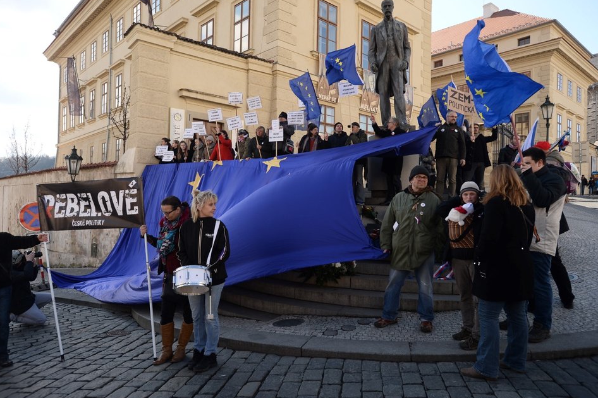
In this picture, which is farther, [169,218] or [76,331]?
[76,331]

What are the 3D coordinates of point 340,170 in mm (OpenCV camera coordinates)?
(612, -420, 6122)

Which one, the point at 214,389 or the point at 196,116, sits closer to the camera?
the point at 214,389

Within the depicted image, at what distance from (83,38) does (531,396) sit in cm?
3377

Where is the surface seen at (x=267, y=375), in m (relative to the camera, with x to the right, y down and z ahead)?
(-0.31, 1.70, 4.01)

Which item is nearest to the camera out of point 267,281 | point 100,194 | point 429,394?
point 429,394

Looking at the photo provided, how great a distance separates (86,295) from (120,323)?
2.15 meters

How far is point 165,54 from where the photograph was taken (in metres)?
12.9

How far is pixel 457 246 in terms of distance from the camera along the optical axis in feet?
14.1

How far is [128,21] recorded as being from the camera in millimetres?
24102

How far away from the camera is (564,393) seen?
3.37m

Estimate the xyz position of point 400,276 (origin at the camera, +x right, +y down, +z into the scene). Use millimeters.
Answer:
(1175, 893, 4804)

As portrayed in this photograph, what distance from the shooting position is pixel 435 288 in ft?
18.4

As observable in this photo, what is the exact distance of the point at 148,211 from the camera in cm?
1014

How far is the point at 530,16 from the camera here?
1326 inches

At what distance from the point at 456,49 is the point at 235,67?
25573mm

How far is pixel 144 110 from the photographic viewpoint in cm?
1253

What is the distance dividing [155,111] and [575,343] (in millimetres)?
12003

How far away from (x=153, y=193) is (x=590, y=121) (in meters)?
62.2

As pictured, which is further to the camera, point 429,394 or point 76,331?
point 76,331

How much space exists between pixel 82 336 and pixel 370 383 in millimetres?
3971

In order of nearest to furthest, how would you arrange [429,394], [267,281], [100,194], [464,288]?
[429,394], [464,288], [100,194], [267,281]

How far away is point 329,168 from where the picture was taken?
20.5 feet
